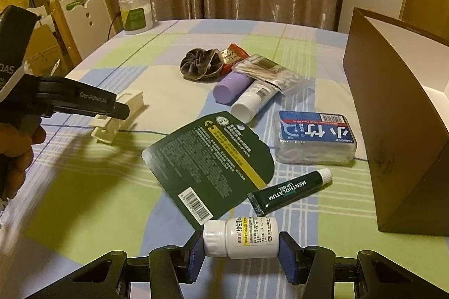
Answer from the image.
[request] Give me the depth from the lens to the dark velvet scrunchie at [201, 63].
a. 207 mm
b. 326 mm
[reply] b
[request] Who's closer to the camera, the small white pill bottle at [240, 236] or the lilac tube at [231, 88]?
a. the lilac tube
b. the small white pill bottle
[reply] b
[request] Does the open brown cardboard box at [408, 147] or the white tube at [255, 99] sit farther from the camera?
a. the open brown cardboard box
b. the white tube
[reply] b
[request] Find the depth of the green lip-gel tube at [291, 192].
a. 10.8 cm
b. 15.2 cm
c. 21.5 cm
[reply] c
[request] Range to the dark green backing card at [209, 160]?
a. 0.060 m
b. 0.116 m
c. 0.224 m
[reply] c
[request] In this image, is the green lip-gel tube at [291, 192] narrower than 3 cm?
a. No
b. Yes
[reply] b
